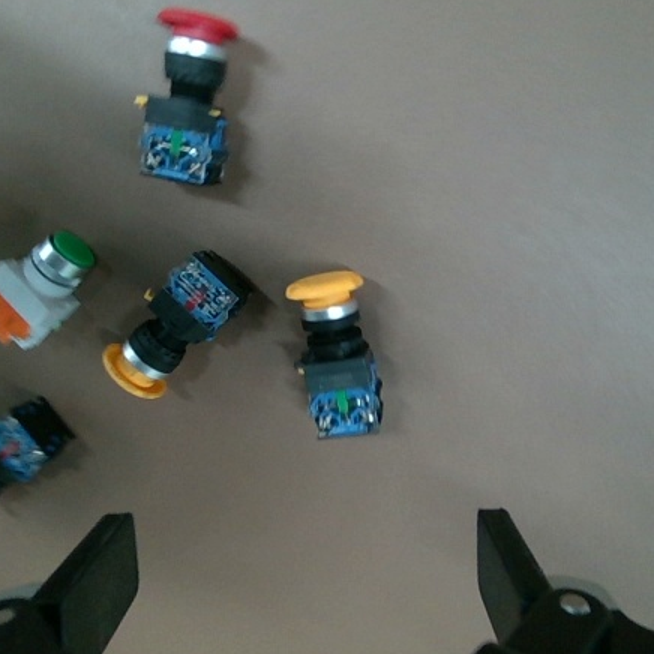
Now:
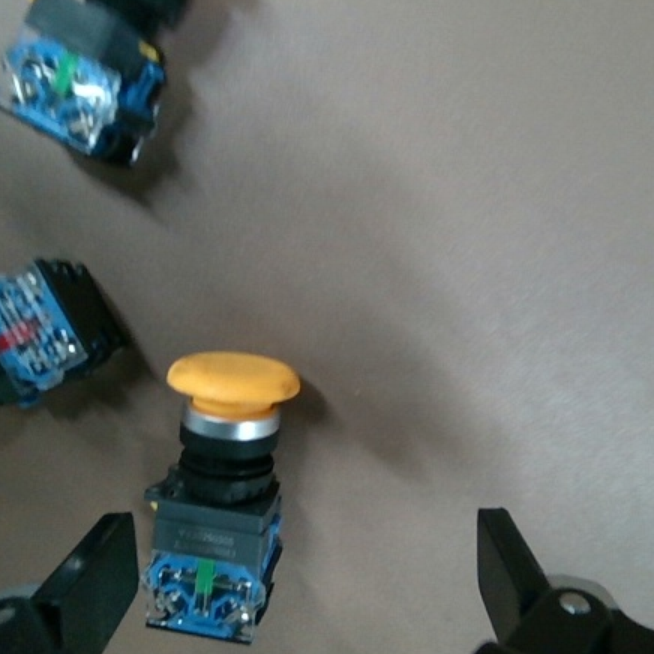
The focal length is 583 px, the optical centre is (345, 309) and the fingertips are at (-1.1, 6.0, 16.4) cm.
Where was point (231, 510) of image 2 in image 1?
[345, 359]
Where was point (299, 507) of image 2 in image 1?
[384, 355]
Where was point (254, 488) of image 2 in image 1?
[354, 344]
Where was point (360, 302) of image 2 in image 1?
[385, 223]
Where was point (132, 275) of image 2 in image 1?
[243, 248]
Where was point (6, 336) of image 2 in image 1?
[191, 301]
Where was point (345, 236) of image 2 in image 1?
[363, 184]
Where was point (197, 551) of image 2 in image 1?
[333, 387]
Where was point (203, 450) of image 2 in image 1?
[319, 330]
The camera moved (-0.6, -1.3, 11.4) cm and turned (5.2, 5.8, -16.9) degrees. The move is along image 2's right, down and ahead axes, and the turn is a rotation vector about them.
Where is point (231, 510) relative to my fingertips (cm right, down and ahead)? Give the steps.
In image 1: (345, 359)
Lens distortion: small
With the camera's turn undone = (345, 359) rotated by (-5.2, -5.8, 16.9) degrees = (264, 402)
Parallax in y = 402 - 510 = -108 px
Pixels from centre = 402 - 309 = 93 px
Depth = (focal length * move down - pixels from centre * move ahead) / parallax = (583 * (-1.3) - 93 * 11.4) / (-108) = (-757.9 - 1060.2) / (-108) = -1818.1 / (-108) = 16.8 cm
Right of the camera = (x - centre x) * depth / focal length = (231 - 345) * 16.8 / 583 = -3.3 cm
Down from the camera = (y - centre y) * depth / focal length = (510 - 309) * 16.8 / 583 = 5.8 cm
Offset = (right, down, depth) - fingertips = (-3.3, 5.8, 16.8) - (-1.1, 6.0, 16.4) = (-2.2, -0.2, 0.4) cm
Is that point where the fingertips would close? maybe
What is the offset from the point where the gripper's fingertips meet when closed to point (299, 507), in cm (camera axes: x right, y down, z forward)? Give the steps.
In image 1: (384, 355)
Lens distortion: small
With the camera's turn undone = (384, 355) rotated by (-5.2, -5.8, 16.9) degrees = (303, 409)
Parallax in y = 409 - 507 = -98 px
Pixels from centre = 409 - 309 = 100 px
Depth = (focal length * move down - pixels from centre * move ahead) / parallax = (583 * (-1.3) - 100 * 11.4) / (-98) = (-757.9 - 1140) / (-98) = -1897.9 / (-98) = 19.4 cm
Right of the camera = (x - centre x) * depth / focal length = (299 - 345) * 19.4 / 583 = -1.5 cm
Down from the camera = (y - centre y) * depth / focal length = (507 - 309) * 19.4 / 583 = 6.6 cm
Offset = (right, down, depth) - fingertips = (-1.5, 6.6, 19.4) - (-1.1, 6.0, 16.4) = (-0.4, 0.6, 3.0) cm
Is that point where the fingertips would close? no
